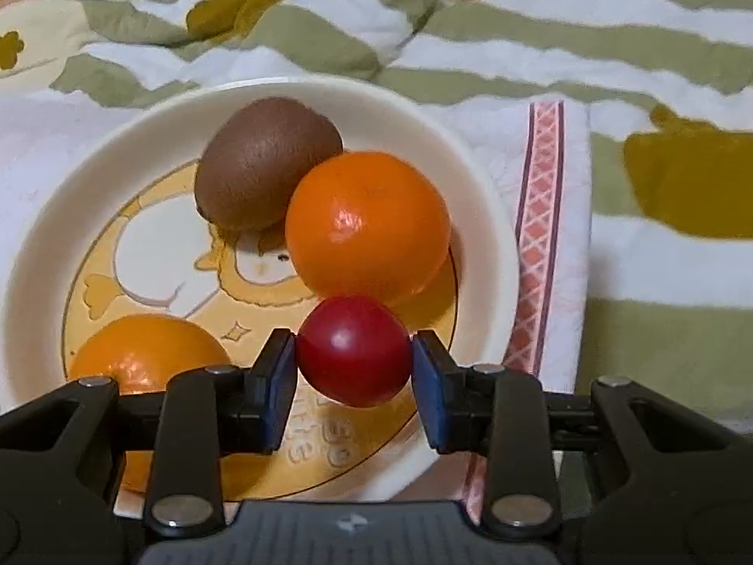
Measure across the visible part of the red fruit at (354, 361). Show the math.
True span ≈ 2.7 cm
Edges: (354, 297), (354, 407)
Span in pixels = 407 - 297 = 110 px
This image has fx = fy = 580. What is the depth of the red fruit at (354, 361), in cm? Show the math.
Distance = focal length * true span / span in pixels = 580 * 2.7 / 110 = 14.2 cm
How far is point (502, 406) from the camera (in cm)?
8.6
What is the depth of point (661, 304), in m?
0.321
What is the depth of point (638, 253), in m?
0.345
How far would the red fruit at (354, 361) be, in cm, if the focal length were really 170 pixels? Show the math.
Distance = focal length * true span / span in pixels = 170 * 2.7 / 110 = 4.2 cm
